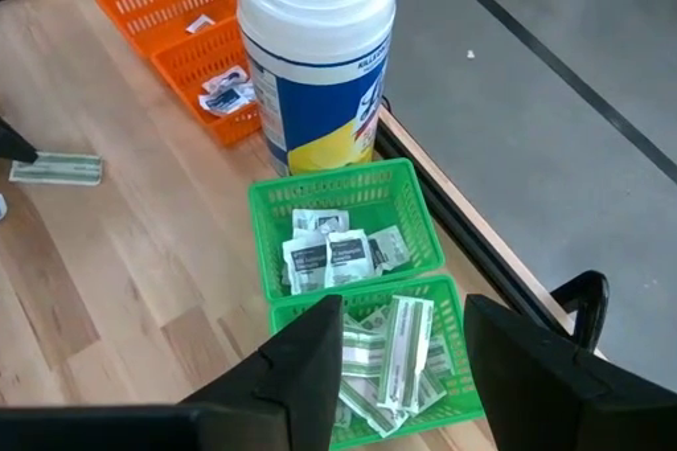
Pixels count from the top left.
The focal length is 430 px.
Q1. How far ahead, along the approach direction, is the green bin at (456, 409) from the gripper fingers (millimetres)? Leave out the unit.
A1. 162

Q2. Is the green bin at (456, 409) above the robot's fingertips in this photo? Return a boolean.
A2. False

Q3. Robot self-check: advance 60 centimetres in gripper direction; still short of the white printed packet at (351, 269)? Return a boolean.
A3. False

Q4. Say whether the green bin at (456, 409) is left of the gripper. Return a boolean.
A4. False

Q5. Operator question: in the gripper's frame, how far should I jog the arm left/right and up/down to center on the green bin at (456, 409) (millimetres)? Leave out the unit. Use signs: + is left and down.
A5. (-56, 183)

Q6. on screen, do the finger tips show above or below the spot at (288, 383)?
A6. Above

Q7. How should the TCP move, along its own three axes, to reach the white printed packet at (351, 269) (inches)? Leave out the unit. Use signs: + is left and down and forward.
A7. (1.1, 4.4, 10.2)

